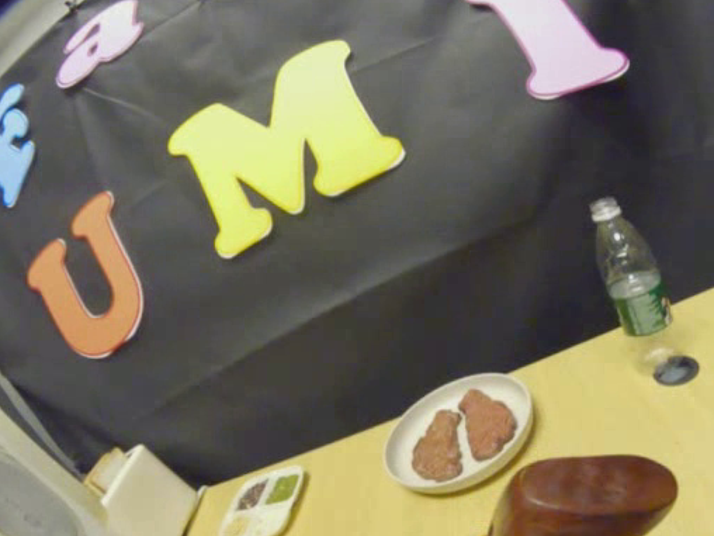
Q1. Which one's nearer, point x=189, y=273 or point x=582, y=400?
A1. Point x=582, y=400

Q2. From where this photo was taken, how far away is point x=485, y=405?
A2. Around 51.8 cm

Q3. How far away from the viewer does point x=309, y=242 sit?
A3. Around 75.1 cm

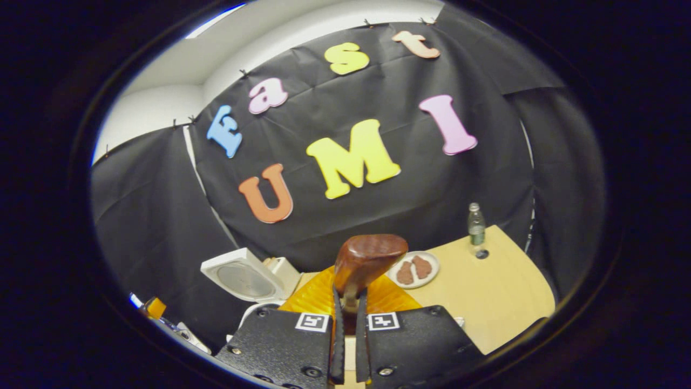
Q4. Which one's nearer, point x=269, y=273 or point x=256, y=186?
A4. Point x=269, y=273

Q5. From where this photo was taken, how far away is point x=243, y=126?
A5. Around 78.1 cm

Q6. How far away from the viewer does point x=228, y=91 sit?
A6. Around 70.8 cm

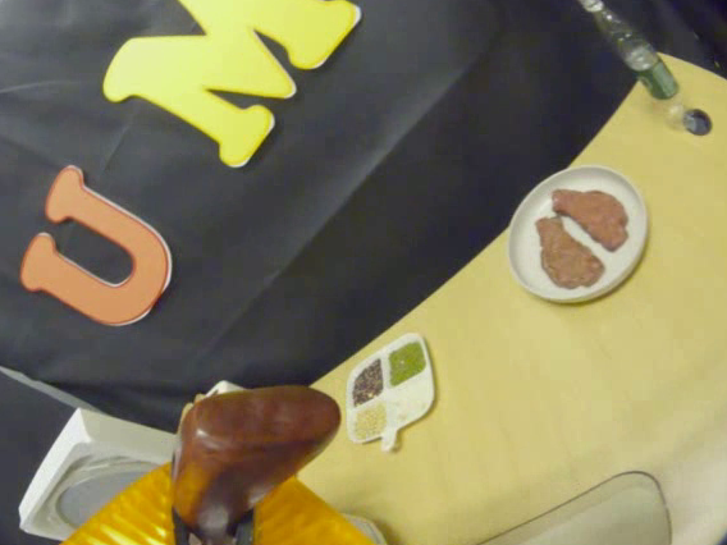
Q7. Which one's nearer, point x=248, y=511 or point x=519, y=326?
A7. Point x=248, y=511

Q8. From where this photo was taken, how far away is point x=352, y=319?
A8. Around 78.5 cm

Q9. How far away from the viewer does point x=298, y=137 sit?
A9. Around 62.6 cm

